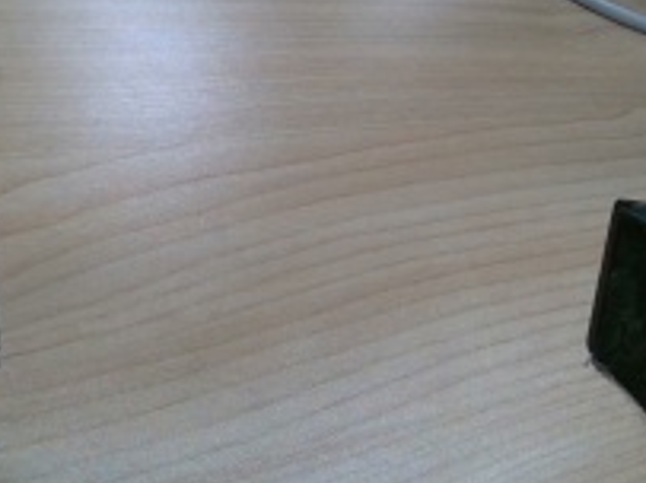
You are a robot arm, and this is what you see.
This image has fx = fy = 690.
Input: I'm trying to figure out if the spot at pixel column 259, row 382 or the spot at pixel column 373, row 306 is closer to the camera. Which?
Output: spot at pixel column 259, row 382
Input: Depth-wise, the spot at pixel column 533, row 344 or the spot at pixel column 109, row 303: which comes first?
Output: spot at pixel column 109, row 303
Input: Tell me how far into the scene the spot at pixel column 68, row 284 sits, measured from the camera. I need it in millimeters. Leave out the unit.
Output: 140
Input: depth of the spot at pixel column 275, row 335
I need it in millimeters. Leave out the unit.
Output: 147
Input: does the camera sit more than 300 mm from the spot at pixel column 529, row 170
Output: no
